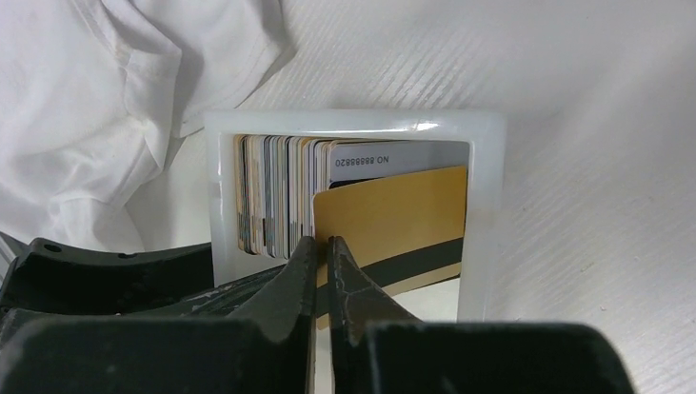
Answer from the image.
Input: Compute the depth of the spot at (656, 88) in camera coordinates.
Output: 17.5 cm.
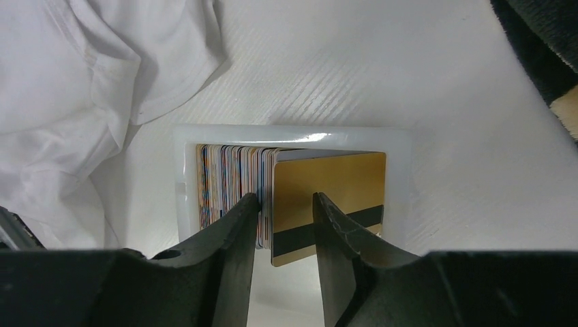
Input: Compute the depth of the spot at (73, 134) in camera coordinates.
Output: 26.9 cm.
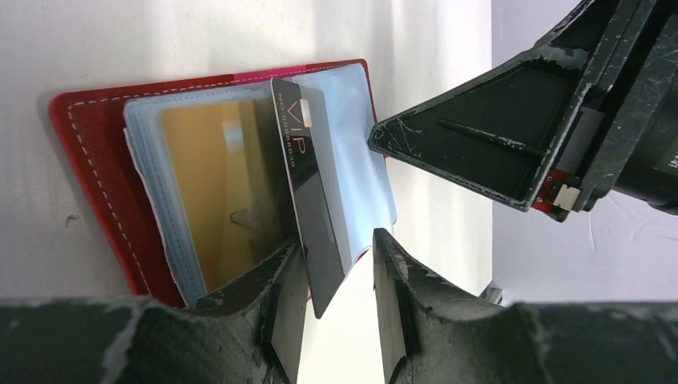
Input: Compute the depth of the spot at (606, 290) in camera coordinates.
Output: 52.4 cm.
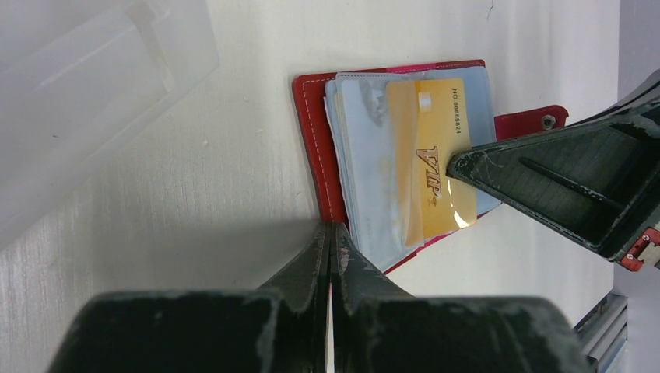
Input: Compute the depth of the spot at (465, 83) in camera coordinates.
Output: 19.7 cm.
